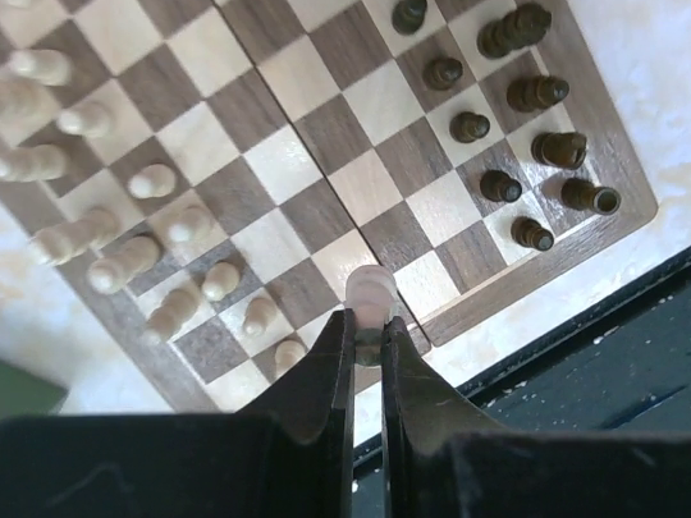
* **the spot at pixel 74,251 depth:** 22 centimeters
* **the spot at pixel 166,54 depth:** 24 centimeters
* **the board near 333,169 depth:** 25 centimeters
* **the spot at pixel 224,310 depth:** 27 centimeters
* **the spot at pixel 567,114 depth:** 25 centimeters
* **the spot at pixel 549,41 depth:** 24 centimeters
